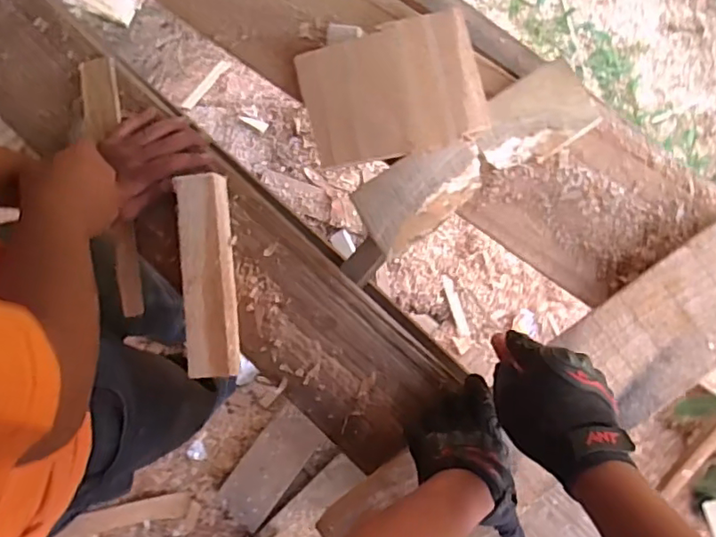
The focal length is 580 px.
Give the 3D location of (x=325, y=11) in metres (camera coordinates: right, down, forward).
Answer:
(-0.037, -0.315, 0.716)

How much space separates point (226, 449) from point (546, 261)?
0.954m

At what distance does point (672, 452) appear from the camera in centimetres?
135.0

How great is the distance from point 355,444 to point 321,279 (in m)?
0.198

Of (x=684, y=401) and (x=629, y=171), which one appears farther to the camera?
(x=684, y=401)

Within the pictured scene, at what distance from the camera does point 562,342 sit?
0.614 m

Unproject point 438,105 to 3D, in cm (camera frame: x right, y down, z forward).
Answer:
(9.1, -18.2, 64.0)

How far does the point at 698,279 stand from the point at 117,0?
1.708 meters

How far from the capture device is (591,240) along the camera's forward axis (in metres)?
0.638

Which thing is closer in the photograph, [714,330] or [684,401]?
[714,330]

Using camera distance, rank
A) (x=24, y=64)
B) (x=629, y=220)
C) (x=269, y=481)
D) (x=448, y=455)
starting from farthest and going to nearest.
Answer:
(x=269, y=481)
(x=24, y=64)
(x=629, y=220)
(x=448, y=455)

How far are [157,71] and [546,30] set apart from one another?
120.7 cm

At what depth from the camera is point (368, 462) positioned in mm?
676

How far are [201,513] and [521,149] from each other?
111.3 centimetres

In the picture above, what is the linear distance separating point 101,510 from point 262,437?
0.417 m

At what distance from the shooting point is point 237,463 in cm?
132.6

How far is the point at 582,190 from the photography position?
642mm

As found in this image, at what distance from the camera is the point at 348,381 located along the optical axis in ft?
2.239

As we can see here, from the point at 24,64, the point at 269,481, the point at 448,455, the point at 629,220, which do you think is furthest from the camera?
the point at 269,481

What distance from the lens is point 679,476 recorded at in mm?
1198

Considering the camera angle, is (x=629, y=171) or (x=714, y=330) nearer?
(x=714, y=330)

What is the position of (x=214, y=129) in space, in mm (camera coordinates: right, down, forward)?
(-328, -323, 1382)

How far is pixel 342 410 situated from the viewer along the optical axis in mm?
683
